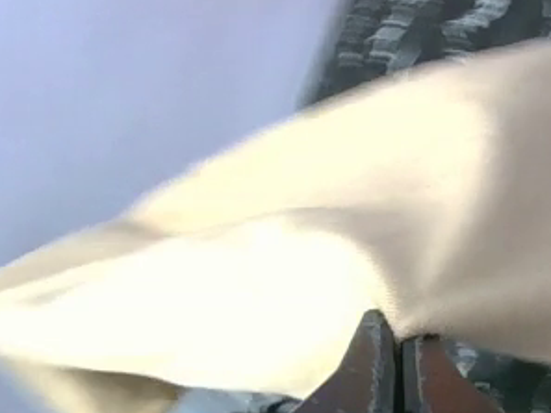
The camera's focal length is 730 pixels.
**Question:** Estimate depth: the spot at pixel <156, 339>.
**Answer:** 20.6 cm

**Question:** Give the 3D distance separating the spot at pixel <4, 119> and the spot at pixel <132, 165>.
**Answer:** 14.7 cm

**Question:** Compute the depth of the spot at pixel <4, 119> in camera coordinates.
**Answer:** 81.6 cm

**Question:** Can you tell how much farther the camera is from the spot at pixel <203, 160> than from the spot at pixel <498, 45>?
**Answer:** 21.7 cm

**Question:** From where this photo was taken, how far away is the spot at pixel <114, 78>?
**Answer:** 86.2 cm

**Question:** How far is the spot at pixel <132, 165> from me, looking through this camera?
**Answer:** 90.1 cm

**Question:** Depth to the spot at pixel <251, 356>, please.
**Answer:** 17.6 cm

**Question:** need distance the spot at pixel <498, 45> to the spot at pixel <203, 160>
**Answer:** 39.9 cm

